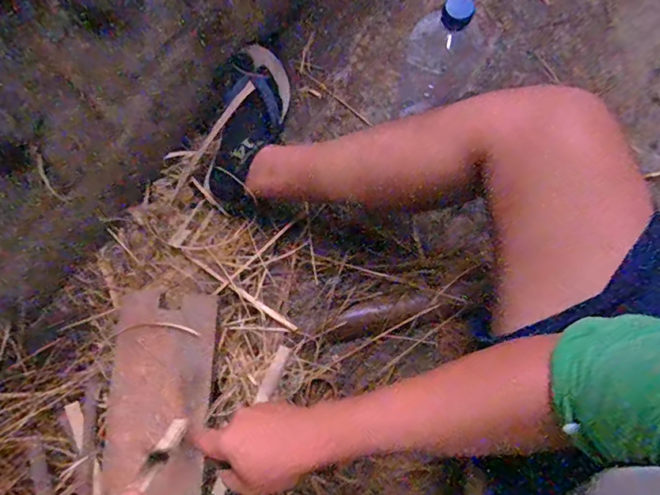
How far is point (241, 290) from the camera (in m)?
0.714
